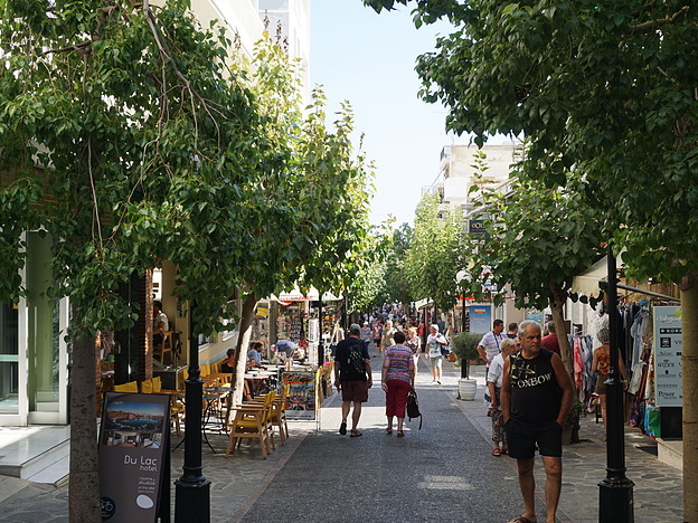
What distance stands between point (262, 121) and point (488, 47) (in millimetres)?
2482

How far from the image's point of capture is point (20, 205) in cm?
738

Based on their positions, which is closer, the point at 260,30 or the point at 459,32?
the point at 459,32

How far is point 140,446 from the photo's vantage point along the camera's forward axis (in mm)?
8552

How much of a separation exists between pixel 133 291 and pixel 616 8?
13349 mm

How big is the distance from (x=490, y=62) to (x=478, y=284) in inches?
353

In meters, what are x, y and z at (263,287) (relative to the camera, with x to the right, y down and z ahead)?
(-0.84, 0.26, 9.27)

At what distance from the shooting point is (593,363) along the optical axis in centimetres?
1670

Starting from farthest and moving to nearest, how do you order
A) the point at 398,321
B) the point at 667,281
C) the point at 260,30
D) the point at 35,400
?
1. the point at 398,321
2. the point at 260,30
3. the point at 35,400
4. the point at 667,281

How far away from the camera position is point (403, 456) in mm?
13725

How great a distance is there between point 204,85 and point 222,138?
469 mm

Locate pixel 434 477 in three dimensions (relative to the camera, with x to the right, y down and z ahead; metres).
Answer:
(1.08, 2.73, 11.85)

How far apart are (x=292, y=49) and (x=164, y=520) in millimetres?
34215

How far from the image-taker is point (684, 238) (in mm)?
6704

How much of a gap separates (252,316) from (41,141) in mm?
9925

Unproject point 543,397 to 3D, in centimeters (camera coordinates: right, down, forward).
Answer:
(174, 122, 843)

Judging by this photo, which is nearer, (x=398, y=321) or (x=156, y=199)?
(x=156, y=199)

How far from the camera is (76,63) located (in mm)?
8126

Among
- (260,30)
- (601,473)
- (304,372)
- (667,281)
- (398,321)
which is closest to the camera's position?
(667,281)

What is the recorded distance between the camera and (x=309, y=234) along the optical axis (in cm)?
1416

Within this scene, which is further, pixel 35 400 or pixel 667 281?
pixel 35 400

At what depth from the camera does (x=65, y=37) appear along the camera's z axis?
26.5ft

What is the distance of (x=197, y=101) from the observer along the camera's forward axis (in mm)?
8197
